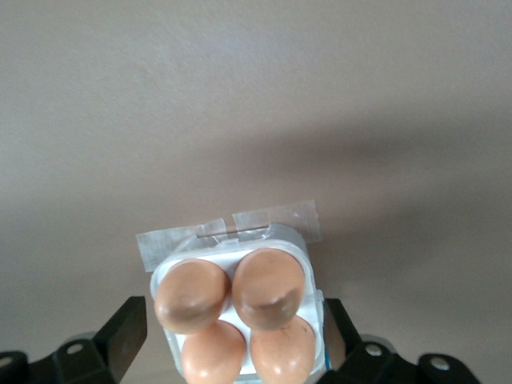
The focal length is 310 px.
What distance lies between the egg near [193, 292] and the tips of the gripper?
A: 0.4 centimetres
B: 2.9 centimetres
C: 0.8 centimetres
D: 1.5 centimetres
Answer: B
